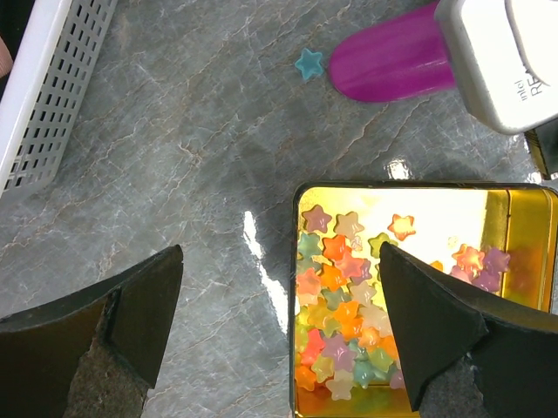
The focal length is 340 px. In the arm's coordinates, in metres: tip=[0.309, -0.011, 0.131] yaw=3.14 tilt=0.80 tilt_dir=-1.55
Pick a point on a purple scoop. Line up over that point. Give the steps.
Purple scoop: pixel (394, 60)
Spot straight below the gripper: (285, 221)
Offset right in the picture ≈ 0.075 m
Offset up in the picture ≈ 0.113 m
Picture right, in the arm's axes = (cos(yaw), sin(yaw)) = (cos(3.14), sin(3.14)) = (-1.000, 0.002)
Picture up, in the arm's axes = (-sin(yaw), cos(yaw)) = (-0.002, -1.000)
Move = offset right * picture right + offset up * picture up = 0.075 * (-1.000, 0.002) + 0.113 * (-0.002, -1.000) = (-0.075, -0.113) m
Target = tip + move = (0.309, -0.011) + (-0.075, -0.113) = (0.234, -0.124) m
Distance to move = sqrt((-0.075)^2 + (-0.113)^2) = 0.136 m
Lined up to begin with (within 0.02 m)? 0.136 >= 0.02, so no
